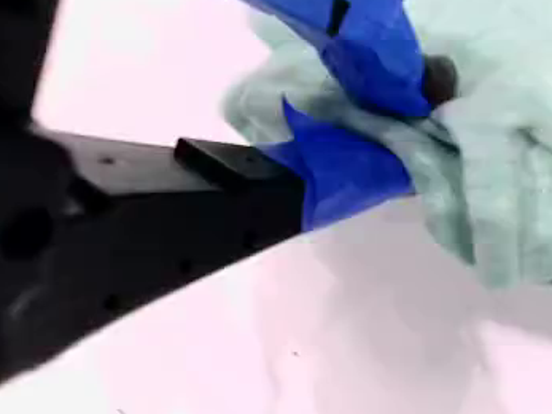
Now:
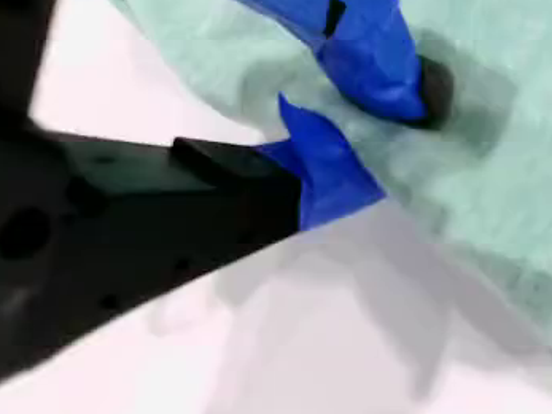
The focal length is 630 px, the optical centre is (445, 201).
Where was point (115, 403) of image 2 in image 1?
out of view
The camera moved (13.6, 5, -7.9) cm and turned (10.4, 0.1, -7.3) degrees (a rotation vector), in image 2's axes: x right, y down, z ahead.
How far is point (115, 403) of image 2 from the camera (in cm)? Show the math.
In image 1: out of view, so can't triangulate
Depth ≈ 14.4 cm
